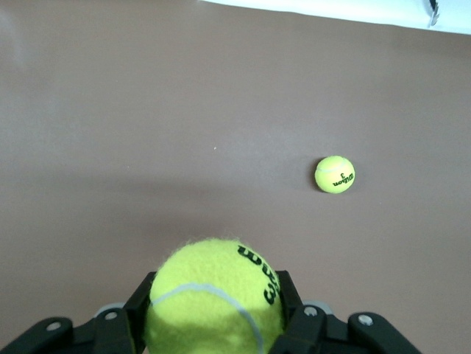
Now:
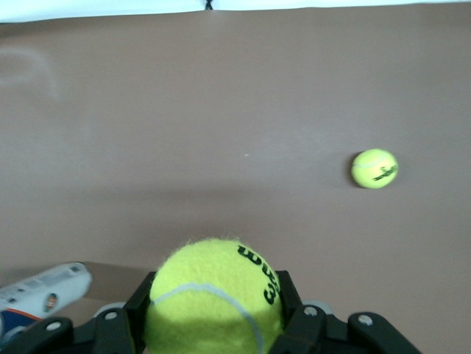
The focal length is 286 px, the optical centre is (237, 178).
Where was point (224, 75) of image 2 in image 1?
[202, 66]
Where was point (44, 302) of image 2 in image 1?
out of view
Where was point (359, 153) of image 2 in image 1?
[322, 158]
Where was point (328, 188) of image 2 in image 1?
[291, 189]
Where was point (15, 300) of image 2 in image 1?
out of view
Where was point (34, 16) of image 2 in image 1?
out of view
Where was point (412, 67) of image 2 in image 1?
[379, 83]
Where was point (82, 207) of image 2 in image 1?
[39, 183]
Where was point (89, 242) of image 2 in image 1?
[43, 220]
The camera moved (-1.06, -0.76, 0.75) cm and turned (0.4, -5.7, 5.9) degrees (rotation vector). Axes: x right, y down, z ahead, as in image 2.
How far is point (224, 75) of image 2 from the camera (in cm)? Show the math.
In image 1: (202, 66)
Lens distortion: small
Corrected for the turn = (202, 66) rotated by (-0.4, 5.7, -5.9) degrees = (220, 72)
Disparity in x = 220 - 224 = -4 px, too small to triangulate
Depth by eye ≈ 54.3 cm
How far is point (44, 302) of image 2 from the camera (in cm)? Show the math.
In image 1: out of view, so can't triangulate
Depth by eye ≈ 44.6 cm
